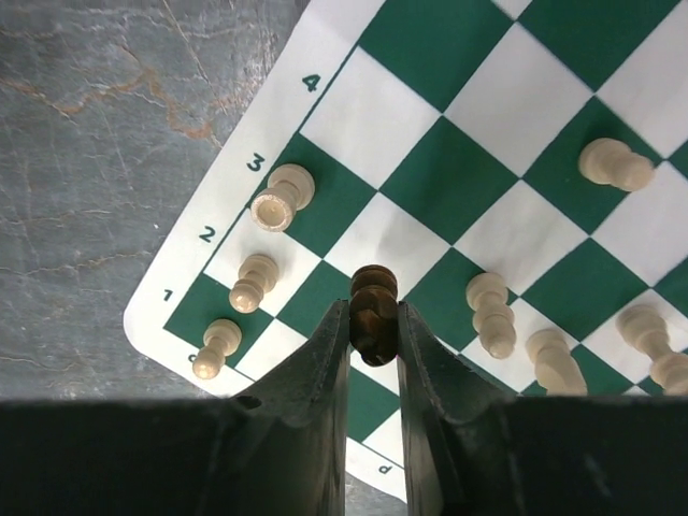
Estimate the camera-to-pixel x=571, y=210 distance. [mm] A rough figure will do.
169 millimeters

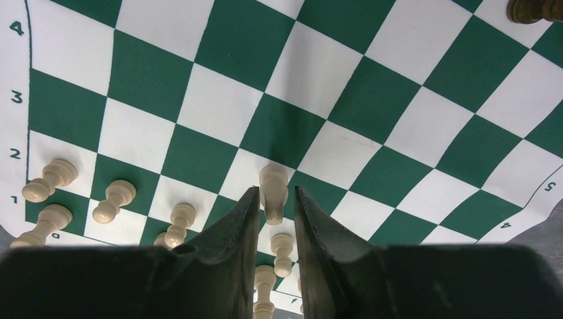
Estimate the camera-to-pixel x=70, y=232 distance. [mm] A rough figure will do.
197 millimeters

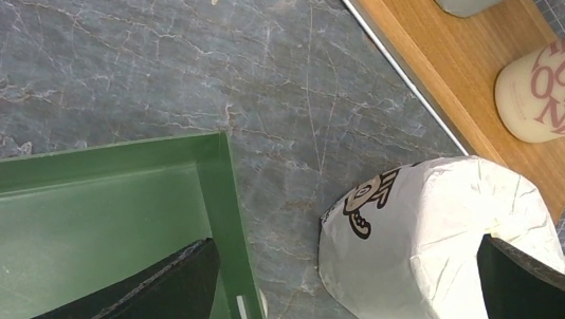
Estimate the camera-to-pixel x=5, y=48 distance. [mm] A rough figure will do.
269 millimeters

